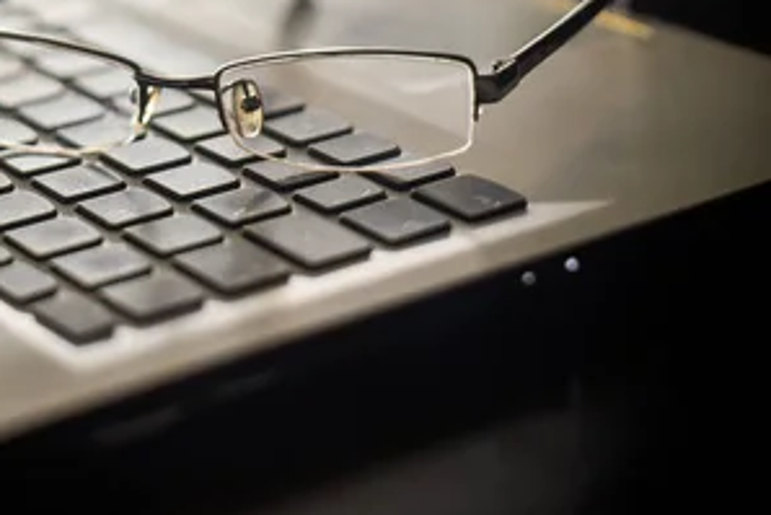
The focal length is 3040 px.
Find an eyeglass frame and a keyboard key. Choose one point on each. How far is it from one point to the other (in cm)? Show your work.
Eyeglass frame: at (213, 81), depth ~ 58.3 cm
Keyboard key: at (311, 241), depth ~ 52.7 cm
Difference across the image ~ 3.0 cm
Depth difference = 58.3 - 52.7 = 5.6 cm
Total distance = sqrt(difference across the image**2 + depth difference**2) = sqrt(3.0**2 + 5.6**2) = 6.4 cm
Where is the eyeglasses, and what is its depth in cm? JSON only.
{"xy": [252, 84], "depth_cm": 58.2}
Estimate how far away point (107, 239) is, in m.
0.536
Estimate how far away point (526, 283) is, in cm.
52.2
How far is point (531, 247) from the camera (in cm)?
52.6
